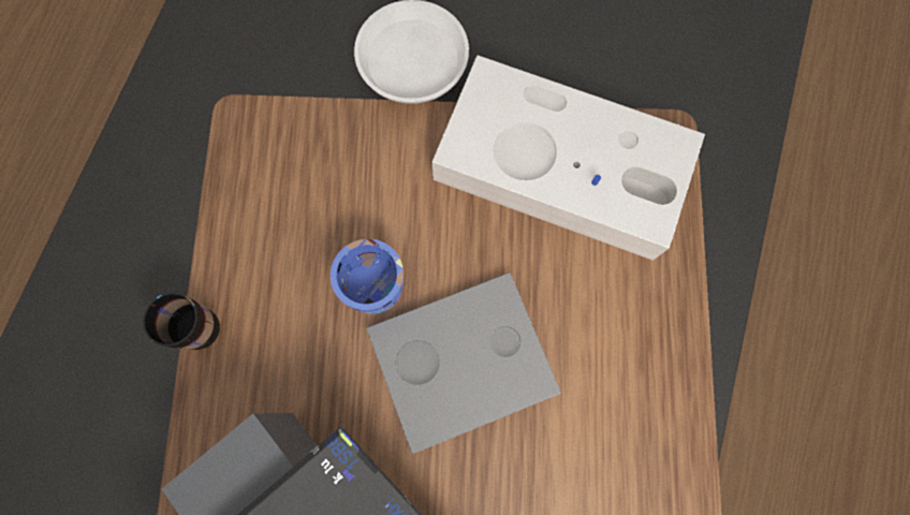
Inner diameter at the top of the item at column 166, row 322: 3.6 centimetres
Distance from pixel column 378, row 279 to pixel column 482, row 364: 10.8 centimetres
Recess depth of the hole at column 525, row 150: 0.7 centimetres
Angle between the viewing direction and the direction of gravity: 14 degrees
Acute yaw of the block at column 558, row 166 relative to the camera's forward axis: 70 degrees
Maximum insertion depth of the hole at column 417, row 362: 0.4 centimetres
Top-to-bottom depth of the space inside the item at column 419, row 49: 1.5 centimetres
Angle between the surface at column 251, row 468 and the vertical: 90 degrees
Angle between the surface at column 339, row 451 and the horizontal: 27 degrees
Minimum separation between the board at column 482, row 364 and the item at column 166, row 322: 11.9 centimetres
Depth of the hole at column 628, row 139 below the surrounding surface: 0.4 centimetres
